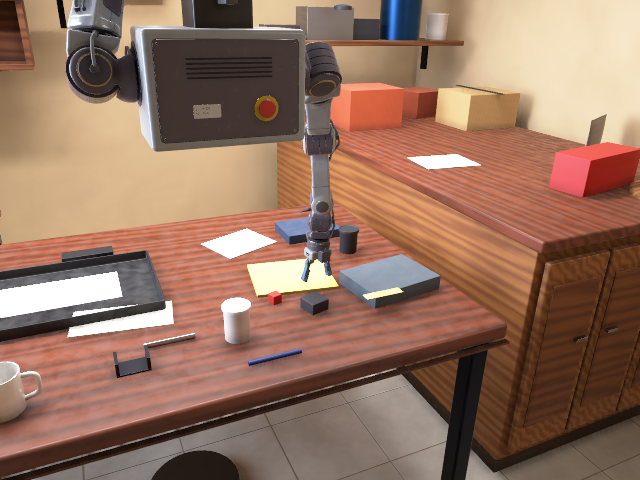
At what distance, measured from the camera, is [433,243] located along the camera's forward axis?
2.082 metres

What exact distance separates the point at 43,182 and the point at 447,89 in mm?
2569

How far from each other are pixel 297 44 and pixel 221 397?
770 millimetres

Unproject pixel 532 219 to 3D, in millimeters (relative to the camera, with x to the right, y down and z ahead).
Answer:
(690, -67, 1719)

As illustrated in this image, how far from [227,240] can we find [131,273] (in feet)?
1.287

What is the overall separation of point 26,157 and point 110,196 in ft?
1.776

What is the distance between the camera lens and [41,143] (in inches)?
128.44

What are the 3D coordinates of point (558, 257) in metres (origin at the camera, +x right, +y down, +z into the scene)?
(0.740, 0.054, 1.642)

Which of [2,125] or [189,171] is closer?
[2,125]

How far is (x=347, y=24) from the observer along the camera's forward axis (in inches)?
123.80

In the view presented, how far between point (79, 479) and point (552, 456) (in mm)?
1751

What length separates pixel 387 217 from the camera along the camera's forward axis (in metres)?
2.378

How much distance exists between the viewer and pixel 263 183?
3974 mm

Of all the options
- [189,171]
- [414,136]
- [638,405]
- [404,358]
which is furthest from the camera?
[189,171]

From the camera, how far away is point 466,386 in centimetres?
157.0

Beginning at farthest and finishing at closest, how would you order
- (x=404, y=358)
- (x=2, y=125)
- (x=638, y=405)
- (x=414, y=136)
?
(x=2, y=125), (x=414, y=136), (x=638, y=405), (x=404, y=358)

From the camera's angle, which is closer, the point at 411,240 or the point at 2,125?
the point at 411,240

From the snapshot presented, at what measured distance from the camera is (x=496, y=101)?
3021 millimetres

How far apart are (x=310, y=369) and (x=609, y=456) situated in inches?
57.03

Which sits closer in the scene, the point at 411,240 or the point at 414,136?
the point at 411,240

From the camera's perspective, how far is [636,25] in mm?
2516

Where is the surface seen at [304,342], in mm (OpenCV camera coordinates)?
(-41, 271, 1400)

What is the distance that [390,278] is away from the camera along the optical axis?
1652 mm
